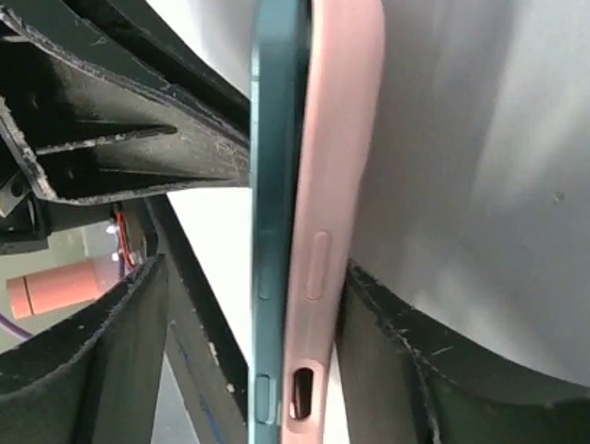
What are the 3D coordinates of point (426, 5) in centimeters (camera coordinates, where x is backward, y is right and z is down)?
(-12.3, 2.8, -4.7)

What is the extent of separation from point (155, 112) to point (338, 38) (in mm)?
92

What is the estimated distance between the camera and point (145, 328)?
0.113 metres

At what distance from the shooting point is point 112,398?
3.48 inches

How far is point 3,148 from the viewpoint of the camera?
19.0cm

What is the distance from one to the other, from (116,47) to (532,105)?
0.118 m

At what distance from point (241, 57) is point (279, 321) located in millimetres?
126

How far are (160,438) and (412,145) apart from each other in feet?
1.887

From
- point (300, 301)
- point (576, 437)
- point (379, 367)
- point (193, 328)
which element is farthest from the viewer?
point (193, 328)

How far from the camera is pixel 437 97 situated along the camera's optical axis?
12.7 centimetres

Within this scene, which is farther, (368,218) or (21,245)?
(21,245)

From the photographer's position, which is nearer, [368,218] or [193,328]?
[368,218]

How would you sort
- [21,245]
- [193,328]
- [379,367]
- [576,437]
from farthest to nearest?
1. [21,245]
2. [193,328]
3. [379,367]
4. [576,437]

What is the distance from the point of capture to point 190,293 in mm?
367

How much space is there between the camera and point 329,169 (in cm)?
10.8

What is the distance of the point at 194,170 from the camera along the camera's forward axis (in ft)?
0.619

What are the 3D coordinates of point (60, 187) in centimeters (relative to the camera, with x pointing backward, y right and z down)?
(-19.3, -8.2, -1.2)

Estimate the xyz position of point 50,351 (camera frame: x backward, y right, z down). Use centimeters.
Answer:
(-8.3, -3.7, 1.9)

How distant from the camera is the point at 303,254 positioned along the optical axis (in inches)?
4.57

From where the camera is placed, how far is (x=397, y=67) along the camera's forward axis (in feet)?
0.448

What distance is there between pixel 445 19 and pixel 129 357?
9.2 centimetres

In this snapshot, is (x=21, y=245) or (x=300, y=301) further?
(x=21, y=245)

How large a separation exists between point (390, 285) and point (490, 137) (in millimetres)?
58
